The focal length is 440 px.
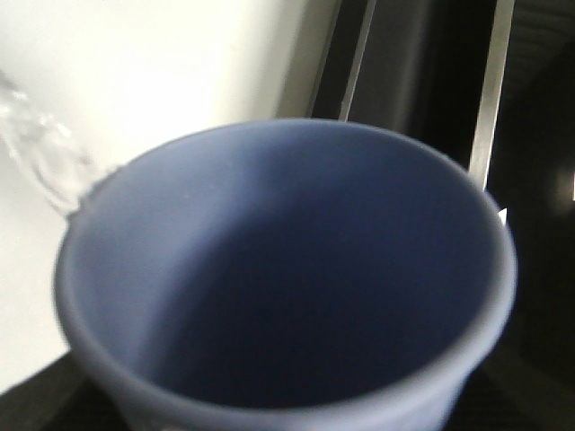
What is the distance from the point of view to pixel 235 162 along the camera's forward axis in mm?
116

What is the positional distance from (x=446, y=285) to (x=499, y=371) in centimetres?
2.1

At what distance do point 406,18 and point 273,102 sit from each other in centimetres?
12.8

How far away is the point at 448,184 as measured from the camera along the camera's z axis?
0.098m

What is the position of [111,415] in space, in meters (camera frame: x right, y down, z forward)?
(-0.030, 0.035, 0.075)

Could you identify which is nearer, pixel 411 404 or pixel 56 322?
pixel 411 404

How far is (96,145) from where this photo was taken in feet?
1.194

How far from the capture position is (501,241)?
0.273ft

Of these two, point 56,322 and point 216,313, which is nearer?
point 216,313

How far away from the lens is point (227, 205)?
120mm

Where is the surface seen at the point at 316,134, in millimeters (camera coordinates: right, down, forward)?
(7, -19, 114)

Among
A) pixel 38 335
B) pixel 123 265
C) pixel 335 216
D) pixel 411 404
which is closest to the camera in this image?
pixel 411 404

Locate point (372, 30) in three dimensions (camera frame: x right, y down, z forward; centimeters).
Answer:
(6.3, -13.5, 34.1)

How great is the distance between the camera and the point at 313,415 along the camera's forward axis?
57 millimetres

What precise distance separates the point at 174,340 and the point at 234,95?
0.302 m

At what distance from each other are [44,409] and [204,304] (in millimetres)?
56

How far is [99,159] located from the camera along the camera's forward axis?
0.362 meters

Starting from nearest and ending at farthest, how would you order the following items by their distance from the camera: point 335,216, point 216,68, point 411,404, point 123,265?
point 411,404
point 123,265
point 335,216
point 216,68

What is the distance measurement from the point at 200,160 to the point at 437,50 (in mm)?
298

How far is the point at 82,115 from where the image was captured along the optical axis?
36.7 centimetres

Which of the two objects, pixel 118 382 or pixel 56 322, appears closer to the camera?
pixel 118 382

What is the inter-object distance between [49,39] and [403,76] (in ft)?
0.973

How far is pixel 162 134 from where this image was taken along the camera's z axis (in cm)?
37.3
